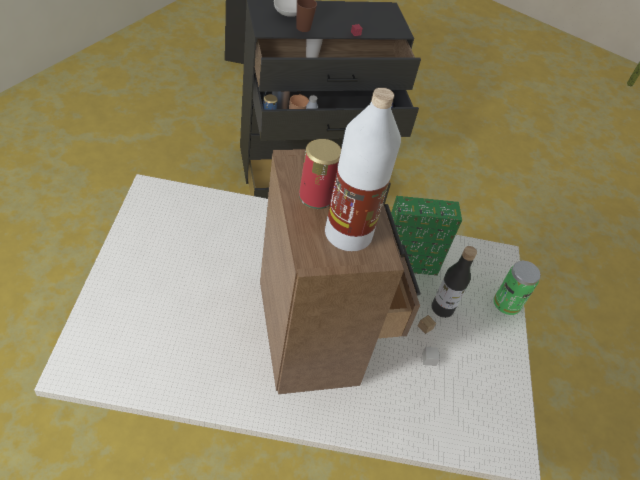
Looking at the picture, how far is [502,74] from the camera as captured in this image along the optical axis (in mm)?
3939

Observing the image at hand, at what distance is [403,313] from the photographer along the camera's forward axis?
1.298 m

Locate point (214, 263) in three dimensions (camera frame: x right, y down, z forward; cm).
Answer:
(-26.9, 6.0, 162.6)

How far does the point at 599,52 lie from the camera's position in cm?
426.3

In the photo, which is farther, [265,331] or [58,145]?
[58,145]

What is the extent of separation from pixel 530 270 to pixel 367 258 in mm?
606

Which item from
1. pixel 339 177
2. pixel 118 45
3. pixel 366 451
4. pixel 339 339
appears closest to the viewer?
pixel 339 177

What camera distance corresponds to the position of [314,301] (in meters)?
1.154

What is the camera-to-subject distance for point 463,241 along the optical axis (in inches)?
70.44

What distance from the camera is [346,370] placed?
4.544 ft

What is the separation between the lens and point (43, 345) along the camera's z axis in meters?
2.366

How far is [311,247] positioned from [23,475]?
1.520 metres

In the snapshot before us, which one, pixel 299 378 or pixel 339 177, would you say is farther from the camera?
pixel 299 378

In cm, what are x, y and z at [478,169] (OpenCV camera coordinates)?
(82.7, -36.8, 333.1)

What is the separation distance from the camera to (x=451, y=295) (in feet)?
5.051

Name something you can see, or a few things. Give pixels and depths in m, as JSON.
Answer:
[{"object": "can", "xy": [319, 173], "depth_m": 1.121}, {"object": "box", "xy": [426, 230], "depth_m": 1.559}]

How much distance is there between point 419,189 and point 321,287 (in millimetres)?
2135

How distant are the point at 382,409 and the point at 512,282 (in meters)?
0.451
